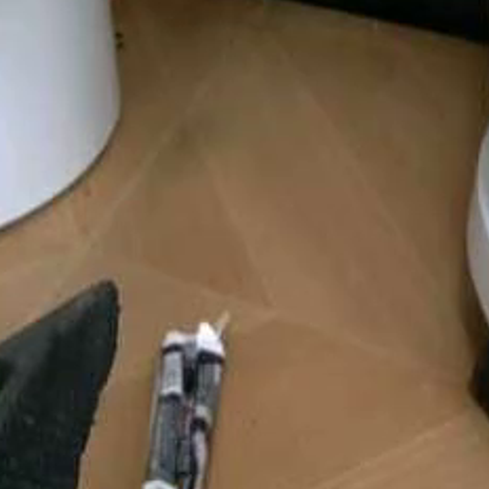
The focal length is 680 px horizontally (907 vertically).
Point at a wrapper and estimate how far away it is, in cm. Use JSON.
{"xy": [175, 479], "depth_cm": 46.5}
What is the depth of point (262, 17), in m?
0.920
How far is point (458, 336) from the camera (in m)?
0.589
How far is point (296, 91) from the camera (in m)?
0.812
